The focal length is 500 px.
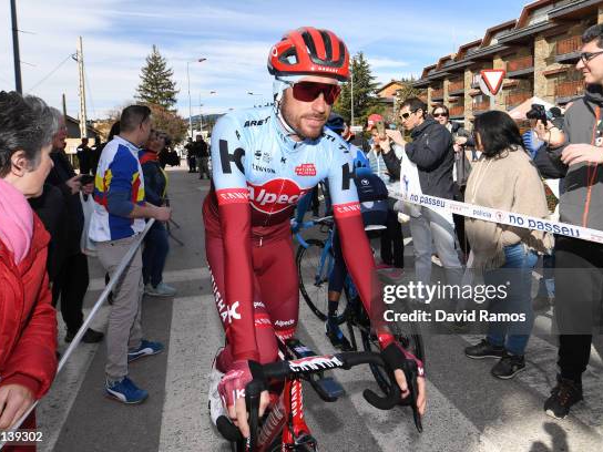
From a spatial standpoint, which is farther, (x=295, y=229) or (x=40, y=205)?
(x=295, y=229)

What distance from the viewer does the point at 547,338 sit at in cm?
496

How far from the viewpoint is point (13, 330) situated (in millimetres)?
1767

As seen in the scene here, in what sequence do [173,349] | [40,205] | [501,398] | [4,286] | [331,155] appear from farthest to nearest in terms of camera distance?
1. [173,349]
2. [501,398]
3. [40,205]
4. [331,155]
5. [4,286]

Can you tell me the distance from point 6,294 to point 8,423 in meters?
0.43

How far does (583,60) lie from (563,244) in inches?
49.3

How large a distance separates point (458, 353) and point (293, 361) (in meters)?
3.38

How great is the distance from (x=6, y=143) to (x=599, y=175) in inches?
132

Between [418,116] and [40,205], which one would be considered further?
[418,116]

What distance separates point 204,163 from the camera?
28.1 meters

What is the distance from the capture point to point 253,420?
4.98 feet

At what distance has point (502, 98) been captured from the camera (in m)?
47.3

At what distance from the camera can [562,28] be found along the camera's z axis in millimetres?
36386

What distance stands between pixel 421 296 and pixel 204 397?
9.74 ft

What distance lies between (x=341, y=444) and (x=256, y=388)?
2.00 meters

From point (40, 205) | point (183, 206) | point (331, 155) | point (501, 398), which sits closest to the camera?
point (331, 155)

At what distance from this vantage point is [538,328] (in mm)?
5254

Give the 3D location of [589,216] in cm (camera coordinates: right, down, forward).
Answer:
(192, -6, 328)

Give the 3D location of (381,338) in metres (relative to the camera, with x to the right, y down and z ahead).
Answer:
(0.33, 0.46, 2.02)

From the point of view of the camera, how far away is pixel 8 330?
174 cm

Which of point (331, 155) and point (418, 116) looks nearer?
point (331, 155)

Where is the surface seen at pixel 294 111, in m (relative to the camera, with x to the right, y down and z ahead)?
(-0.03, -0.55, 2.39)

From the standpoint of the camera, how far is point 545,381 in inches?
161
